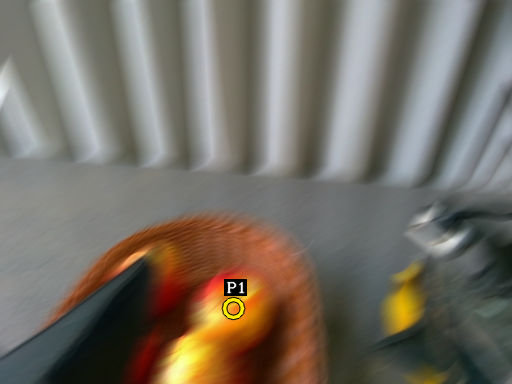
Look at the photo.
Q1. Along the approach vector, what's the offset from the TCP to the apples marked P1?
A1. Approx. 0.115m.

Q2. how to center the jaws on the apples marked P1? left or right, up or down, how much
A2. 0.028m to the left; 0.155m down.

